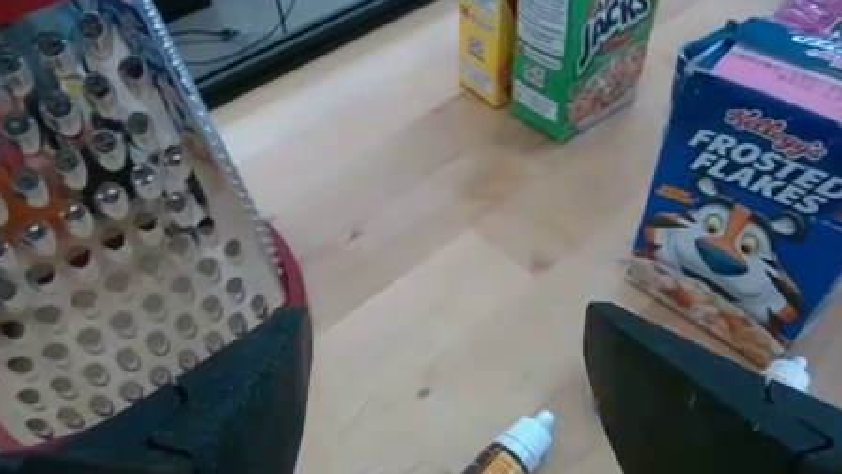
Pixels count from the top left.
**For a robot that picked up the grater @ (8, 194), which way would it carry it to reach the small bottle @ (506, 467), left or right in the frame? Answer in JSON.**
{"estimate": "right"}

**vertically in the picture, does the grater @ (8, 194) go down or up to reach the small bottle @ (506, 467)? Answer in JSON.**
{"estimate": "down"}

